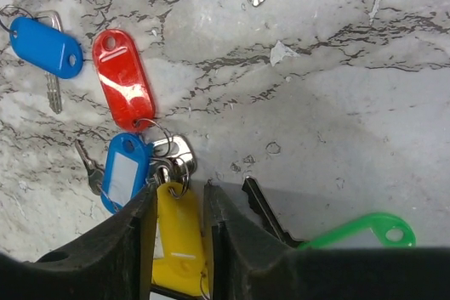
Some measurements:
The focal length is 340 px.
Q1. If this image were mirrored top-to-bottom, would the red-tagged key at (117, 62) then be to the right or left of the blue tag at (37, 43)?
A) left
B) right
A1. B

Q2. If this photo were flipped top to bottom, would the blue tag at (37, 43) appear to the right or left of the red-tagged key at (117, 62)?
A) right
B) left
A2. B

